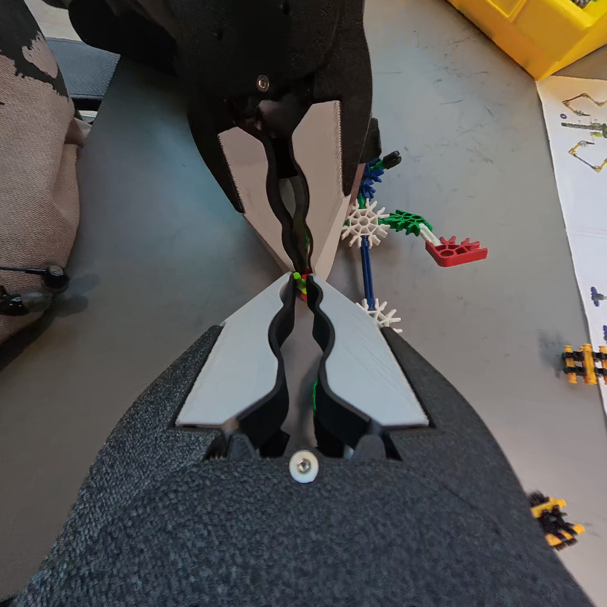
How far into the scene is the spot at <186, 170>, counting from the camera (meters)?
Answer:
0.202 m.
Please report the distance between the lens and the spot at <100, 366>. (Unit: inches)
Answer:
6.2 in.
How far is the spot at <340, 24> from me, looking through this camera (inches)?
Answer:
3.9 in.
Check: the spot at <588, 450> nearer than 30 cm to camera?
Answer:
Yes.
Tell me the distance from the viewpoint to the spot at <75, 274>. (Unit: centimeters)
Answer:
17.3 cm.
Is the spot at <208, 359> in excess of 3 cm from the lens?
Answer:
Yes.
